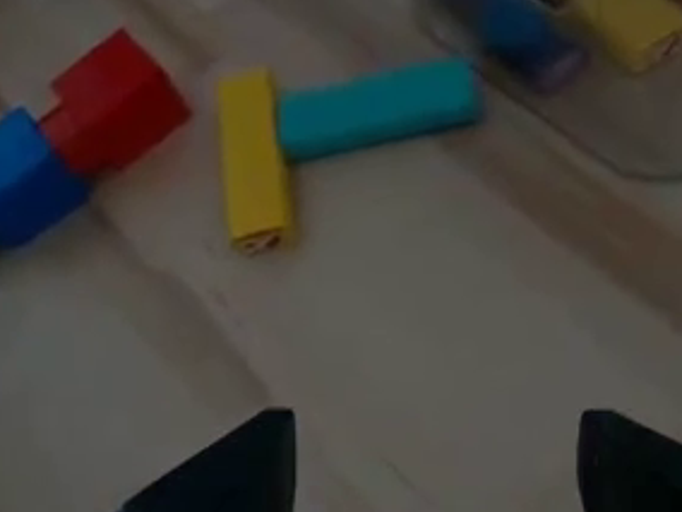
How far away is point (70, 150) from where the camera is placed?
313mm

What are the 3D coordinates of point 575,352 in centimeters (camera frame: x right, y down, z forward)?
(7.8, 3.2, 25.6)

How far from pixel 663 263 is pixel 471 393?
0.080m

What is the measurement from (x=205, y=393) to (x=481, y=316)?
0.102 metres

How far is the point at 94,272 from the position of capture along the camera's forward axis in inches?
12.38

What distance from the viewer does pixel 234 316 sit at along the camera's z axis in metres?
0.292

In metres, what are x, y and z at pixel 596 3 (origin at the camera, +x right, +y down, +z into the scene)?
(0.096, -0.094, 0.292)

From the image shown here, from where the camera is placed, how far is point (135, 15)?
37.3cm

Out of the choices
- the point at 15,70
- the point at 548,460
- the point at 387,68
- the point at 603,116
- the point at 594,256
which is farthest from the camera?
the point at 15,70

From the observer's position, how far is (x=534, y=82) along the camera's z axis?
0.300 meters

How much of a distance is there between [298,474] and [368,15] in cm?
19.5

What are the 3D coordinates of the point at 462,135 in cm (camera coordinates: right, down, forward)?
(4.7, -4.6, 30.3)

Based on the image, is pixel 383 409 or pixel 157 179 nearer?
pixel 383 409

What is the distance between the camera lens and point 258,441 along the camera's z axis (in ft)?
0.302

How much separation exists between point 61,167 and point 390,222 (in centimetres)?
13.1

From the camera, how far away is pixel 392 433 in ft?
0.846

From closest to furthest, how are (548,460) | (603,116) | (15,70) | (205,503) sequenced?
(205,503) < (548,460) < (603,116) < (15,70)

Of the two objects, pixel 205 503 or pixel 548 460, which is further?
pixel 548 460

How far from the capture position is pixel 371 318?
0.278m

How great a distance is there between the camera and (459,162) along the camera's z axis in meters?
0.298

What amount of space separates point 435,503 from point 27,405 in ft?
0.522

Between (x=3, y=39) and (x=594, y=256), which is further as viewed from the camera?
(x=3, y=39)

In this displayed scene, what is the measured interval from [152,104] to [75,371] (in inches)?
4.33
